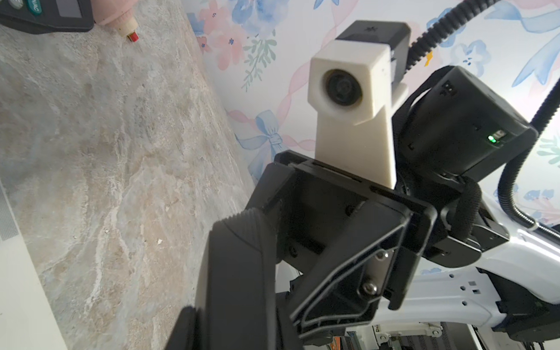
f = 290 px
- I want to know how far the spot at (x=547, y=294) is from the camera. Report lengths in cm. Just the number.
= 39.7
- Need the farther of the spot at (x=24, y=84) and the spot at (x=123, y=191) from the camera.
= spot at (x=123, y=191)
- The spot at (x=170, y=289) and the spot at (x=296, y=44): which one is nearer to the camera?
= spot at (x=170, y=289)
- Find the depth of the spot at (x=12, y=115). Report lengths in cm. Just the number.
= 19.3
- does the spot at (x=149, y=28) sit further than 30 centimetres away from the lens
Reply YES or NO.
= YES
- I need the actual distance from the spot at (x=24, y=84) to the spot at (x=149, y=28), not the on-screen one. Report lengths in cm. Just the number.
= 25.5
